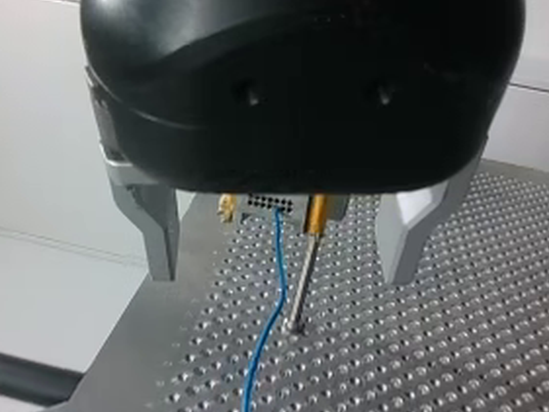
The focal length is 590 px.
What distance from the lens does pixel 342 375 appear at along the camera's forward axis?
439mm

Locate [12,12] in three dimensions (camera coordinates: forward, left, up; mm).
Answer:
(1405, 623, 461)

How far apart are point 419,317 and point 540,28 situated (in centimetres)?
102.5

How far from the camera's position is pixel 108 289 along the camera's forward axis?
1.610 m

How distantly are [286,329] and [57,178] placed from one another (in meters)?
1.291

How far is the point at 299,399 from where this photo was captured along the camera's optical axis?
16.08 inches

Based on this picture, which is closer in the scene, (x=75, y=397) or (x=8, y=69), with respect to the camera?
(x=75, y=397)

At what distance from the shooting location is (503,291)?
0.592 m

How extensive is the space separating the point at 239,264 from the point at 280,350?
11.9 cm

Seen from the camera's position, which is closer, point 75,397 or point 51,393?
point 75,397

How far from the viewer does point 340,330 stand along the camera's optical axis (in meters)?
0.486

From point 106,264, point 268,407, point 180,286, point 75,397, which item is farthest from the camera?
point 106,264

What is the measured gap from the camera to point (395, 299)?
1.778 feet

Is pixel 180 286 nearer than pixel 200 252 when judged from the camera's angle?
Yes

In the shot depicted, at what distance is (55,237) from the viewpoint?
5.564ft

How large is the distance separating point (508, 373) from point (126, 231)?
52.41 inches

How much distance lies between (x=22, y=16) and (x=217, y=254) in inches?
44.33

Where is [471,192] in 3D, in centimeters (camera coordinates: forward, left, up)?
(81.0, -26.1, 1.7)

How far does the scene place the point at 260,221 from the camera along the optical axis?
63.3cm

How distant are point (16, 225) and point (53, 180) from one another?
0.689 ft

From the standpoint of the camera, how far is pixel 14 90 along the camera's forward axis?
4.910ft

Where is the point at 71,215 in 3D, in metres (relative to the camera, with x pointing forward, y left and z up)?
(1.656, 0.577, -0.027)

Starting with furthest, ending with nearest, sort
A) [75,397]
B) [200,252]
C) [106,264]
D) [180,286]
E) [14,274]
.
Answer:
[106,264] → [14,274] → [200,252] → [180,286] → [75,397]
